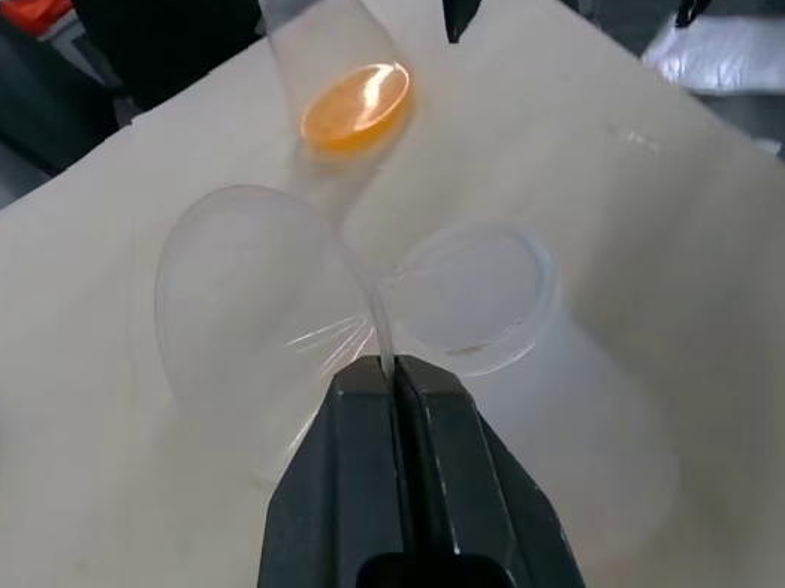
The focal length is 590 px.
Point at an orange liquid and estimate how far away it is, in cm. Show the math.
Position in the image: (359, 111)
Edges: (313, 145), (407, 74)
Size in pixels = sqrt((407 - 313)^2 + (145 - 74)^2) = 118 px
Real size: about 9.4 cm
Depth = focal length * real size / size in pixels = 590 * 9.4 / 118 = 47.0 cm
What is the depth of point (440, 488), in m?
0.062
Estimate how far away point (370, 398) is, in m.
0.074
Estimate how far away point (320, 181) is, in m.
0.472
